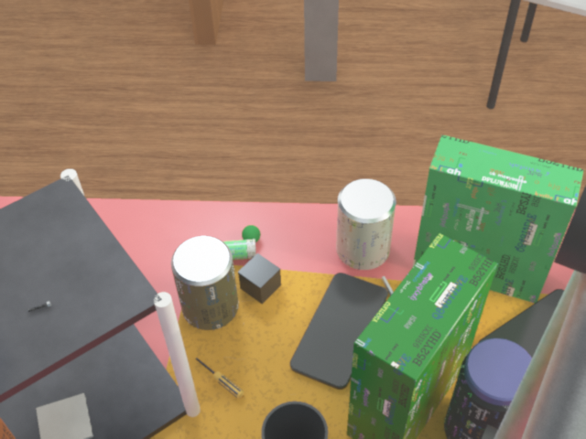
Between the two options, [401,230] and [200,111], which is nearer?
[401,230]

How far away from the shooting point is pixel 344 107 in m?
2.589

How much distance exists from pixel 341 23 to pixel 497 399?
2282mm

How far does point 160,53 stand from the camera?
9.128 ft

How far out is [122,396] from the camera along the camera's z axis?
934 mm

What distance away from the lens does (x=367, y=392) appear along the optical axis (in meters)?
0.798

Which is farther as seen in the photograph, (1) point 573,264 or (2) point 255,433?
(2) point 255,433

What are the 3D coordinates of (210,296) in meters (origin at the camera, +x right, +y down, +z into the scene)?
(-0.099, 0.093, 0.938)

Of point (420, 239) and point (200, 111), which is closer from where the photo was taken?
point (420, 239)

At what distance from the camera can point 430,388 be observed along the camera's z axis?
814 millimetres

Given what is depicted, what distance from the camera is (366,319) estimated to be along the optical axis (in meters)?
0.997

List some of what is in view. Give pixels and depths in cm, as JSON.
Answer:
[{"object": "cube", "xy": [259, 278], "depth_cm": 100.3}, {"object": "tile", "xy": [65, 419], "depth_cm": 91.3}, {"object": "screwdriver", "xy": [225, 382], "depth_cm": 94.4}, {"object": "phone", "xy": [337, 330], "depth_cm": 98.8}]

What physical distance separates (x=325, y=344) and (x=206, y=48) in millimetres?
2002

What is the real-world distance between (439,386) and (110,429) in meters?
0.382

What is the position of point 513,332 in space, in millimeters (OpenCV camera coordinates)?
(276, 142, 981)

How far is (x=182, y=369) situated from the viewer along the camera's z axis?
83.8 cm

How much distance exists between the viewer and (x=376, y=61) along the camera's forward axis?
2730 mm

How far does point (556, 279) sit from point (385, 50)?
6.074 feet
